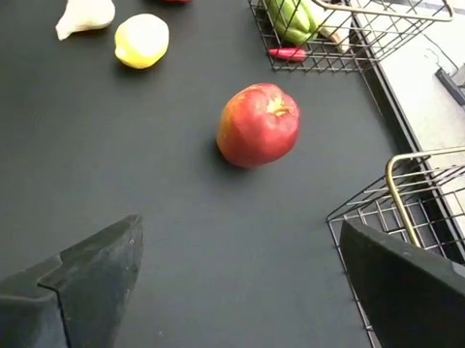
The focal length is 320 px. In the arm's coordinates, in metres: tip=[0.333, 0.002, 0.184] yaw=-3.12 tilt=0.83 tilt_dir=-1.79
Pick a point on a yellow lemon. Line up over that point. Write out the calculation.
Yellow lemon: pixel (142, 33)
Going straight down, the gripper lands at: (173, 286)
Error right in the picture ≈ -0.053 m
Error up in the picture ≈ 0.239 m
Picture right, in the arm's axes = (cos(yaw), sin(yaw)) = (cos(-3.12), sin(-3.12)) = (-1.000, -0.022)
Picture up, in the arm's axes = (-sin(yaw), cos(yaw)) = (0.022, -1.000)
Move = error right × picture right + error up × picture up = -0.053 × (-1.000, -0.022) + 0.239 × (0.022, -1.000) = (0.058, -0.238) m
Target = tip + move = (0.333, 0.002) + (0.058, -0.238) = (0.391, -0.236) m
Length of the move = √(0.058² + (-0.238)²) = 0.245 m
Already lined up (within 0.02 m)? 0.245 ≥ 0.02, so no
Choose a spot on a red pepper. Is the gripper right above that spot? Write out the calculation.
Red pepper: pixel (289, 53)
Going straight down, the gripper lands at: (173, 286)
Error right in the picture ≈ 0.138 m
Error up in the picture ≈ 0.303 m
Picture right, in the arm's axes = (cos(yaw), sin(yaw)) = (cos(-3.12), sin(-3.12)) = (-1.000, -0.022)
Picture up, in the arm's axes = (-sin(yaw), cos(yaw)) = (0.022, -1.000)
Move = error right × picture right + error up × picture up = 0.138 × (-1.000, -0.022) + 0.303 × (0.022, -1.000) = (-0.131, -0.306) m
Target = tip + move = (0.333, 0.002) + (-0.131, -0.306) = (0.202, -0.304) m
Length of the move = √((-0.131)² + (-0.306)²) = 0.333 m
Lined up (within 0.02 m)? 0.333 ≥ 0.02, so no
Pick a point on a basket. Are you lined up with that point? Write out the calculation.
Basket: pixel (341, 44)
Going straight down, the gripper lands at: (173, 286)
Error right in the picture ≈ 0.225 m
Error up in the picture ≈ 0.344 m
Picture right, in the arm's axes = (cos(yaw), sin(yaw)) = (cos(-3.12), sin(-3.12)) = (-1.000, -0.022)
Picture up, in the arm's axes = (-sin(yaw), cos(yaw)) = (0.022, -1.000)
Move = error right × picture right + error up × picture up = 0.225 × (-1.000, -0.022) + 0.344 × (0.022, -1.000) = (-0.217, -0.349) m
Target = tip + move = (0.333, 0.002) + (-0.217, -0.349) = (0.116, -0.347) m
Length of the move = √((-0.217)² + (-0.349)²) = 0.411 m
Lined up (within 0.02 m)? 0.411 ≥ 0.02, so no
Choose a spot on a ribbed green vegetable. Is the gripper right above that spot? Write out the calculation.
Ribbed green vegetable: pixel (304, 18)
Going straight down, the gripper lands at: (173, 286)
Error right in the picture ≈ 0.143 m
Error up in the picture ≈ 0.329 m
Picture right, in the arm's axes = (cos(yaw), sin(yaw)) = (cos(-3.12), sin(-3.12)) = (-1.000, -0.022)
Picture up, in the arm's axes = (-sin(yaw), cos(yaw)) = (0.022, -1.000)
Move = error right × picture right + error up × picture up = 0.143 × (-1.000, -0.022) + 0.329 × (0.022, -1.000) = (-0.136, -0.332) m
Target = tip + move = (0.333, 0.002) + (-0.136, -0.332) = (0.197, -0.330) m
Length of the move = √((-0.136)² + (-0.332)²) = 0.359 m
Lined up (within 0.02 m)? 0.359 ≥ 0.02, so no
